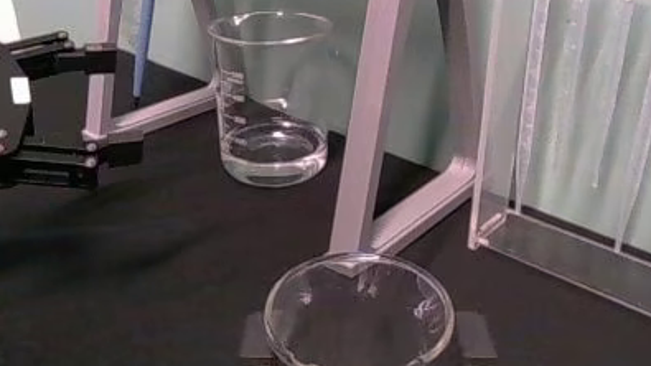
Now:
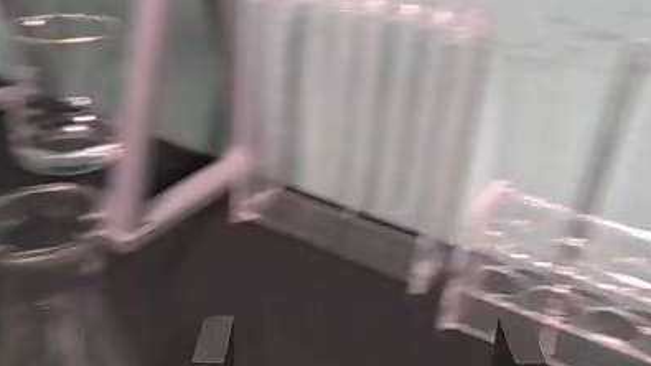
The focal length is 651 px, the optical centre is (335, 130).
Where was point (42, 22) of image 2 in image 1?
[245, 21]
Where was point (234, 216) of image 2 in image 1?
[466, 243]
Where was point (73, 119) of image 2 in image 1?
[282, 127]
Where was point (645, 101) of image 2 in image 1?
out of view
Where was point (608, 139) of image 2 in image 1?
out of view
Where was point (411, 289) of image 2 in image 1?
out of view
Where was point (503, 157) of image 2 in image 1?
out of view
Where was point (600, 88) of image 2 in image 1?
out of view
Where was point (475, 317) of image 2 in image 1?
out of view
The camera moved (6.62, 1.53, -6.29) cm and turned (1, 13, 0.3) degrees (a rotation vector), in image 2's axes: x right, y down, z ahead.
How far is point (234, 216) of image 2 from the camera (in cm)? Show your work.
In image 1: (466, 243)
Lens distortion: small
Without the rotation = (466, 243) rotated by (-1, -13, -0.3) degrees = (317, 252)
Shift in x = 317 - 234 = 83 px
Pixels from centre = 317 - 335 = -18 px
Depth = (focal length * move right - pixels from centre * move ahead) / shift = (651 * 6.62 - (-18) * (-6.29)) / 83 = (4309.62 - 113.22) / 83 = 4196.4 / 83 = 50.6 cm
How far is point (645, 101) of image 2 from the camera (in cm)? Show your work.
In image 1: out of view, so can't triangulate
Estimated depth: about 39.5 cm
